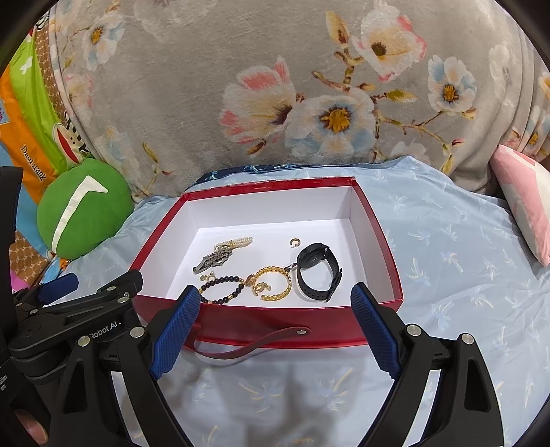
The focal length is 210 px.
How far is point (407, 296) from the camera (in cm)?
25.4
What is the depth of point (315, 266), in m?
0.324
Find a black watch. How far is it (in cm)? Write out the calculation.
Position in the image: (314, 253)
Edge pixels: (304, 247), (330, 298)
Size in pixels = √((330 − 304)² + (298 − 247)²) = 57 px
Physical size ≈ 7.7 cm
Distance = focal length × physical size ÷ size in pixels = 210 × 7.7 ÷ 57 = 28.4 cm
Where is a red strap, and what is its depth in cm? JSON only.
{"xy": [296, 331], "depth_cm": 19.7}
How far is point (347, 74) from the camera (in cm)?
32.8
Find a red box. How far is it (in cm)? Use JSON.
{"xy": [331, 211], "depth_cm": 39.4}
